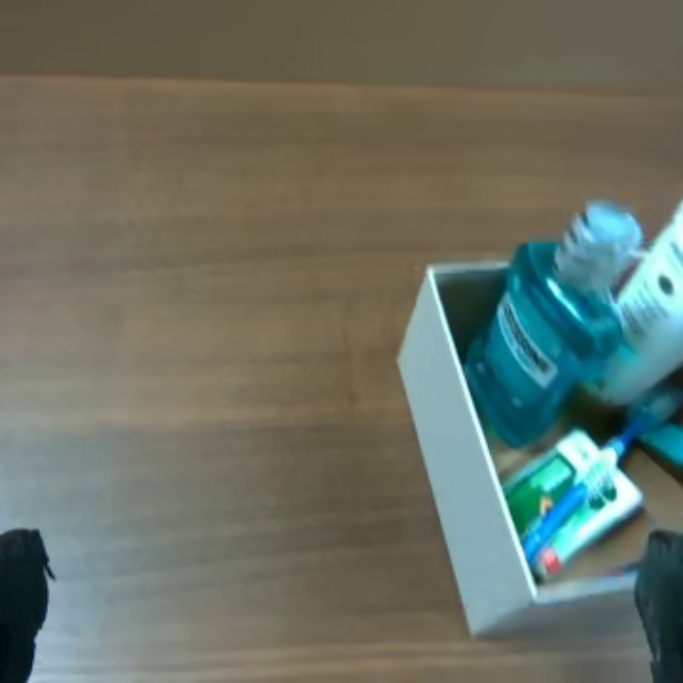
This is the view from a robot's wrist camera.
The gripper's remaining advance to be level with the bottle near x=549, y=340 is 8.7 inches.
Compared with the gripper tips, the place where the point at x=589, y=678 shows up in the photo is lower.
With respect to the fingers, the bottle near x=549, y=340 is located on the right.
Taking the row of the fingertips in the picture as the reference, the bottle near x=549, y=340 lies above it.
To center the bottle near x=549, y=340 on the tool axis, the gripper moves 4.2 inches right and 2.7 inches down.
